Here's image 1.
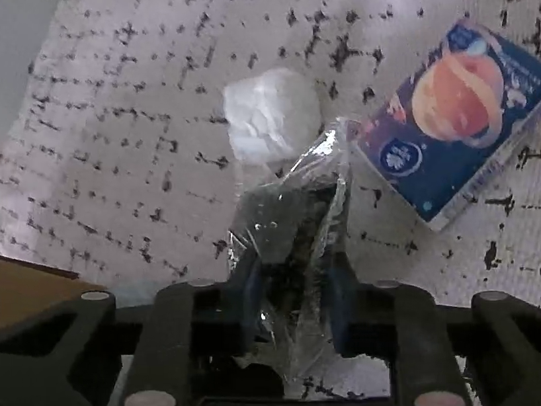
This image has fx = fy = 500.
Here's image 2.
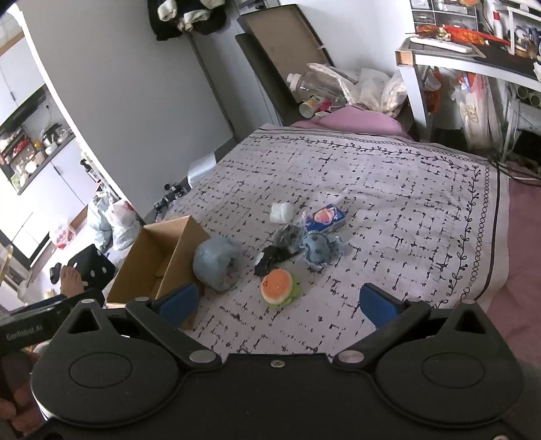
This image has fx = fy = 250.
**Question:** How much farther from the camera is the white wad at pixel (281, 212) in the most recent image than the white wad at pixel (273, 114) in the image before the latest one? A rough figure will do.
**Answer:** 26 cm.

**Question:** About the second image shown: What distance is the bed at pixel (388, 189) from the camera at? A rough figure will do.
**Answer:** Roughly 46 cm.

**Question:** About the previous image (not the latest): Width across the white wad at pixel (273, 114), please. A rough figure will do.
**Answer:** Roughly 5 cm.

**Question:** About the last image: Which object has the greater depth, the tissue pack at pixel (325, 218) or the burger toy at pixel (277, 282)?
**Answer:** The tissue pack.

